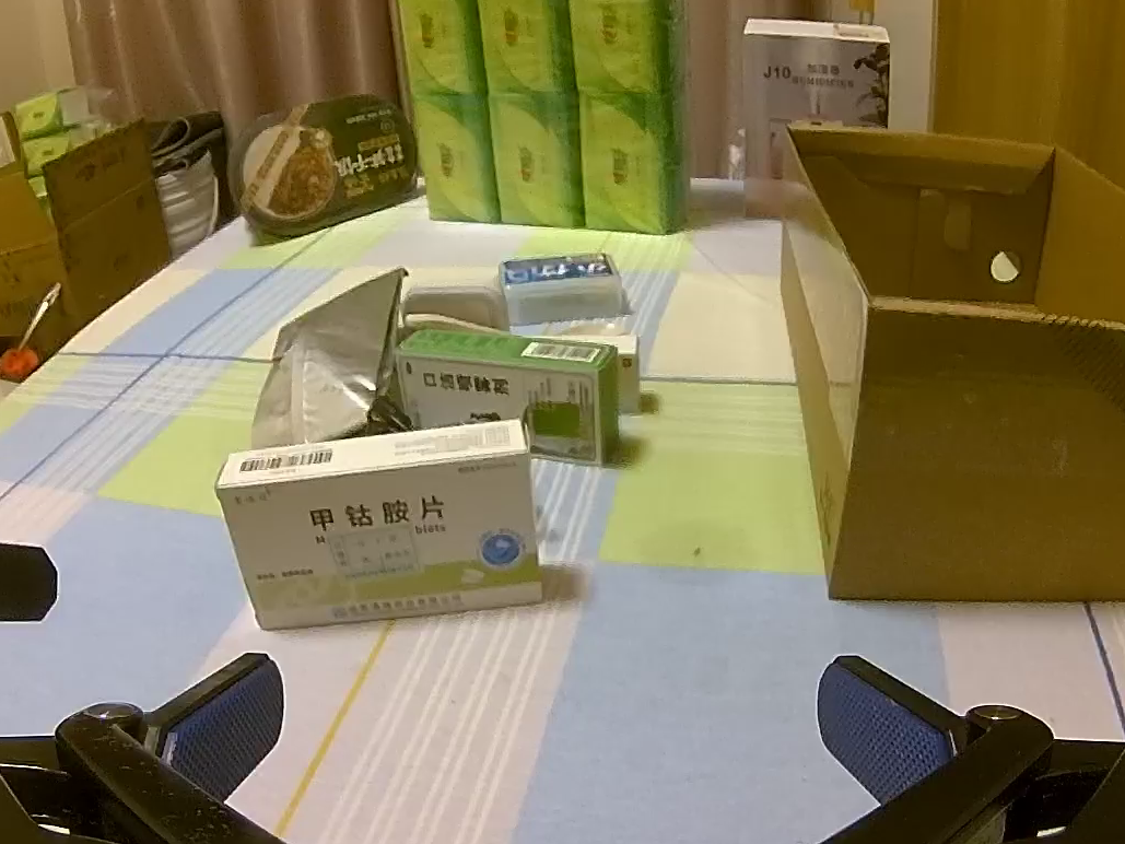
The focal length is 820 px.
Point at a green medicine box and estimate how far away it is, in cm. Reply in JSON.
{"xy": [458, 377], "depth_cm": 41.6}
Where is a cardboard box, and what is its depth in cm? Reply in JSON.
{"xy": [422, 520], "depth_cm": 30.5}
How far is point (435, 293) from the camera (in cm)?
47.6
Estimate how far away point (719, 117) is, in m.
1.522
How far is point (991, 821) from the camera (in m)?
0.066
